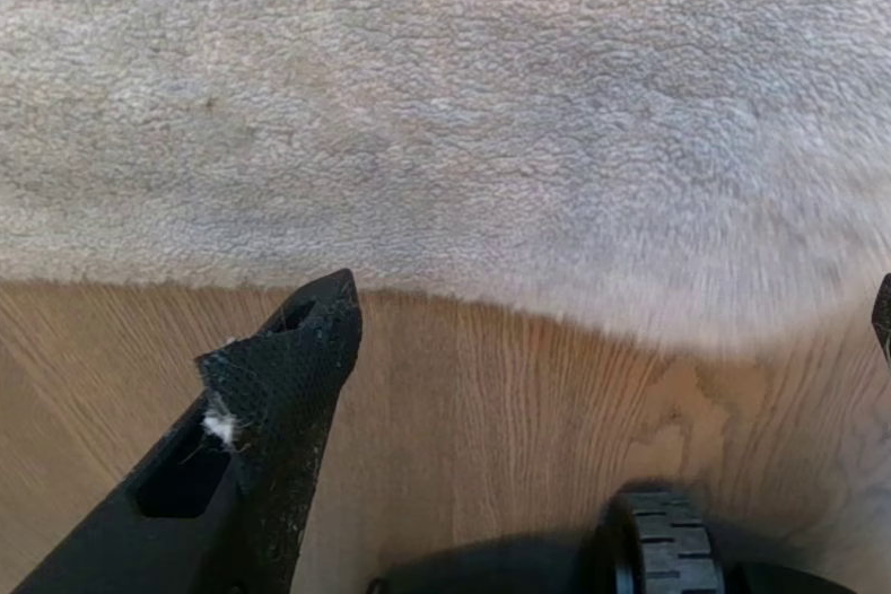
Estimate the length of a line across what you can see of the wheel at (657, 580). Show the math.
Actual size ≈ 7.7 cm
Edge pixels: (616, 584), (720, 576)
Apparent size = √((720 − 616)² + (584 − 576)²) = 104 px
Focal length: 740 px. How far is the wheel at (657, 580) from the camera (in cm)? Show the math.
Depth = focal length × actual size / apparent size = 740 × 7.7 / 104 = 54.8 cm
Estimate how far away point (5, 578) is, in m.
0.639
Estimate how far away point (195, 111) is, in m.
0.326
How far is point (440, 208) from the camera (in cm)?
37.7
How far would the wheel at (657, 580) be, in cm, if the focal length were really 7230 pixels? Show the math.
Depth = focal length × actual size / apparent size = 7230 × 7.7 / 104 = 535.3 cm
